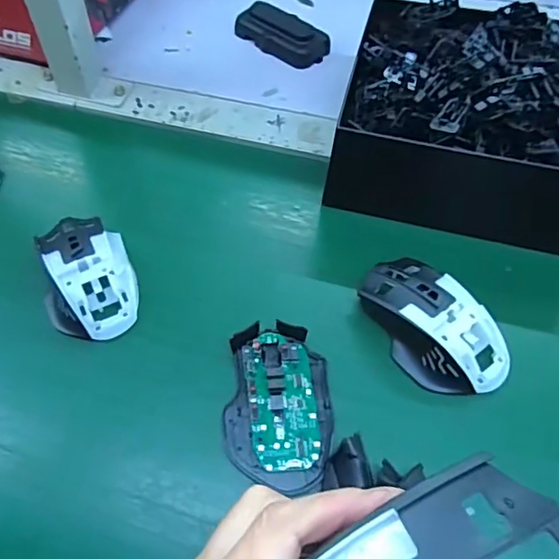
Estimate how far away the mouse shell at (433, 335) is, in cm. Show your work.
Edge pixels: (370, 269), (496, 390)
True span ≈ 12.6 cm
Span in the image = sqrt((496 - 370)^2 + (390 - 269)^2) = 175 px
Focal length ≈ 530 px
Depth = focal length * true span / span in the image = 530 * 12.6 / 175 = 38.2 cm
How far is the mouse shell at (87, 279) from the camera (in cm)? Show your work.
Edge pixels: (94, 217), (94, 341)
True span ≈ 9.9 cm
Span in the image = 341 - 217 = 124 px
Depth = focal length * true span / span in the image = 530 * 9.9 / 124 = 42.3 cm
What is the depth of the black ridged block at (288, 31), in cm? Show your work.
Edge pixels: (238, 14), (325, 57)
True span ≈ 10.5 cm
Span in the image = sqrt((325 - 238)^2 + (57 - 14)^2) = 97 px
Depth = focal length * true span / span in the image = 530 * 10.5 / 97 = 57.4 cm
